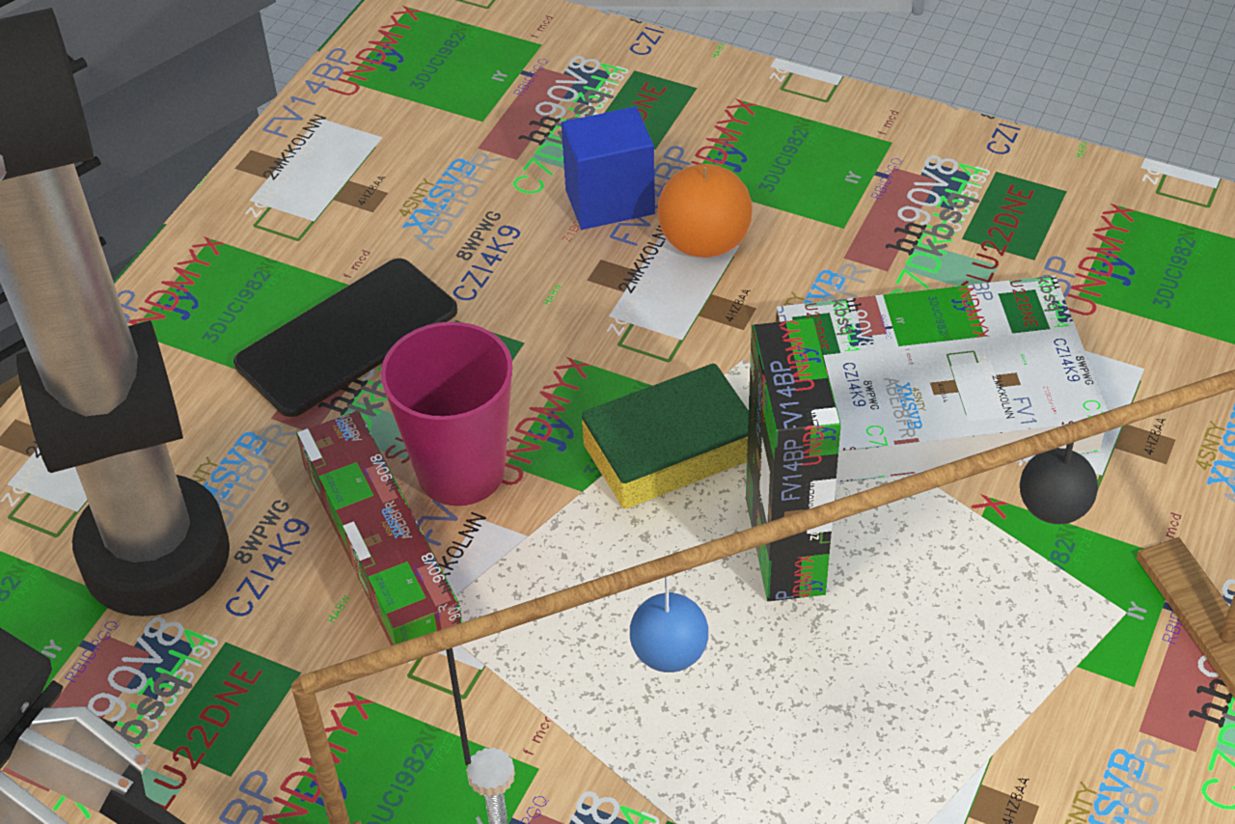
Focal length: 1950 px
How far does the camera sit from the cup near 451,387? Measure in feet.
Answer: It's roughly 4.3 ft from the lens.
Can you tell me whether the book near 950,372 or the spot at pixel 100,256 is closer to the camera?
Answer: The spot at pixel 100,256 sits closer.
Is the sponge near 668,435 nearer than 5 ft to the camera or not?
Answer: Yes
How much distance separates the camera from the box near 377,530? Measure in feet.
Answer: Roughly 4.1 ft from the viewpoint.
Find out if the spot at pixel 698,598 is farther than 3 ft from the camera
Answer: Yes
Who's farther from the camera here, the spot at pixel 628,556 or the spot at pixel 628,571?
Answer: The spot at pixel 628,556 is deeper.
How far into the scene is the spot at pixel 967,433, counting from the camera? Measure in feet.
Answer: I'd say 4.3 ft.
